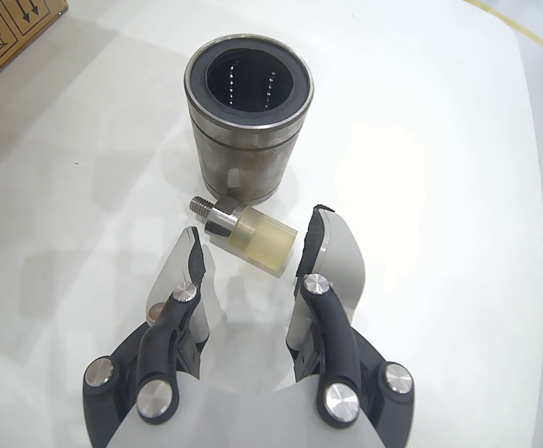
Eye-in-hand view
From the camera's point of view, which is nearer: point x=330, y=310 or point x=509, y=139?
Looking at point x=330, y=310 and point x=509, y=139, what sits nearer the lens is point x=330, y=310.

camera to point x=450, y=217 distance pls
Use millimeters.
Point x=450, y=217 sits 178 millimetres from the camera.

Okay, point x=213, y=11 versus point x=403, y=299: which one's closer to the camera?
Point x=213, y=11 and point x=403, y=299 differ in depth, and the closer of them is point x=403, y=299.

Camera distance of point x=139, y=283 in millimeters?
The range from the camera to point x=139, y=283 is 133 millimetres.

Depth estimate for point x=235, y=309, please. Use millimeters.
Point x=235, y=309 appears at a camera distance of 137 millimetres.

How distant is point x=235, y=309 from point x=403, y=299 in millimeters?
Point x=403, y=299 and point x=235, y=309 are 100 millimetres apart.

